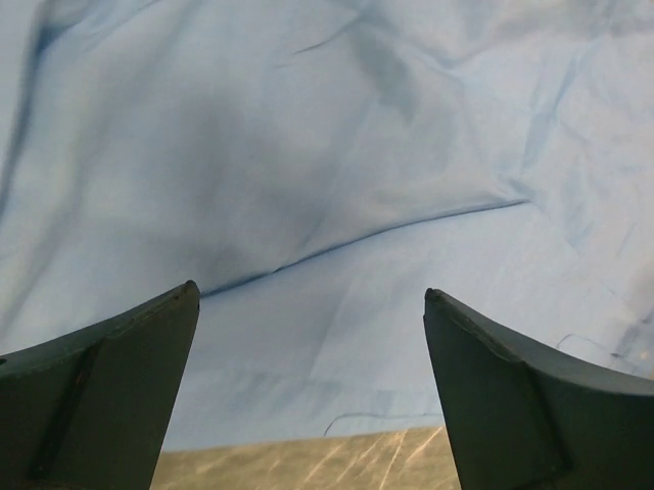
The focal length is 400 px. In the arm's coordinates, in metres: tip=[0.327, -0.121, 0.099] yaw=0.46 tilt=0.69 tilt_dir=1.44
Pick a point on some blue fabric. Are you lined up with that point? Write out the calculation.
Blue fabric: pixel (323, 160)
Spot straight below the gripper: (251, 233)
Gap right in the picture ~ 0.043 m
Gap up in the picture ~ 0.039 m
Picture right, in the arm's axes = (cos(yaw), sin(yaw)) = (cos(0.46), sin(0.46)) = (0.896, 0.444)
Picture up, in the arm's axes = (-sin(yaw), cos(yaw)) = (-0.444, 0.896)
Move = gap right * picture right + gap up * picture up = 0.043 * (0.896, 0.444) + 0.039 * (-0.444, 0.896) = (0.021, 0.054) m
Goal = tip + move = (0.327, -0.121) + (0.021, 0.054) = (0.348, -0.067) m
Length of the move = sqrt(0.021**2 + 0.054**2) = 0.058 m
Lined up (within 0.02 m)? 0.058 >= 0.02, so no
